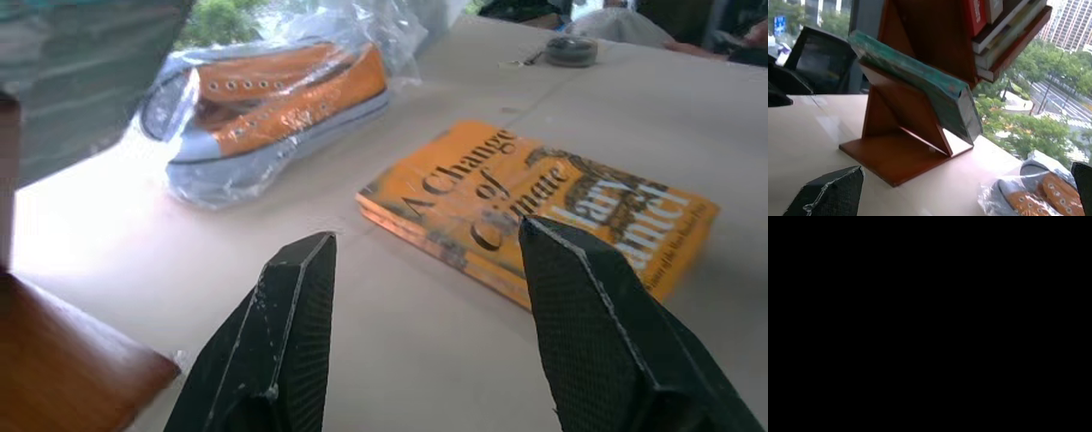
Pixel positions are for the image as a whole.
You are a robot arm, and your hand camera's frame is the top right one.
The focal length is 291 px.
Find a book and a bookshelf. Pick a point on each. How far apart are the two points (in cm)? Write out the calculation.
Book: pixel (923, 82), depth ≈ 42.7 cm
Bookshelf: pixel (905, 130), depth ≈ 68.5 cm
Difference across the image ≈ 8.3 cm
Depth difference = 68.5 - 42.7 = 25.8 cm
Total distance = √(difference across the image² + depth difference²) = √(8.3² + 25.8²) = 27.1 cm
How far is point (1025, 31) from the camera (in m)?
0.516
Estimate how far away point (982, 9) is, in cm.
45.1
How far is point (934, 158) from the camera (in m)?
0.606
